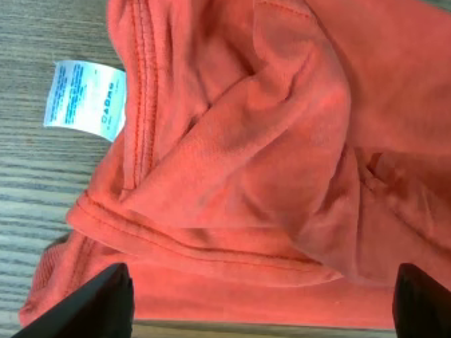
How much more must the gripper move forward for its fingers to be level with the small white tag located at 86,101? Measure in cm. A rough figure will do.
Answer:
11 cm
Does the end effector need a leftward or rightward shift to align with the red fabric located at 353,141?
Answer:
right
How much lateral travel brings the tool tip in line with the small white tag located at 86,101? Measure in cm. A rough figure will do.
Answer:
left 8 cm
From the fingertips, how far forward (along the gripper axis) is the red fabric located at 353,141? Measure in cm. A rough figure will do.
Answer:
12 cm
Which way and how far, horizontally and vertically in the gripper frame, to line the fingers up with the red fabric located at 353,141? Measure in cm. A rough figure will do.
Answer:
right 4 cm / down 3 cm
